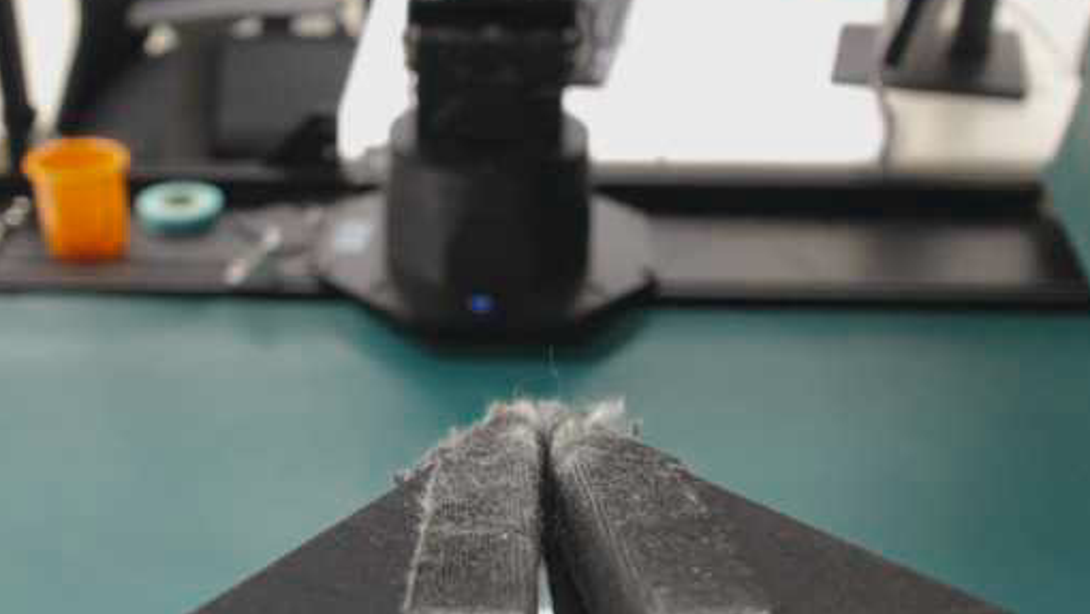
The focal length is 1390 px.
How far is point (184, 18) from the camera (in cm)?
156.2
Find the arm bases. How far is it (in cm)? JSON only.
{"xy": [492, 187], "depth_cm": 74.0}
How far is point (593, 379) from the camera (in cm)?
75.6
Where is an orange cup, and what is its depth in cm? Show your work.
Location: (78, 191)
Edges: (76, 137), (76, 262)
Size in pixels = 262 - 137 = 125 px
Real size ~ 7.8 cm
Depth = focal length * real size / size in pixels = 1390 * 7.8 / 125 = 86.7 cm
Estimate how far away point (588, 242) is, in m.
0.811
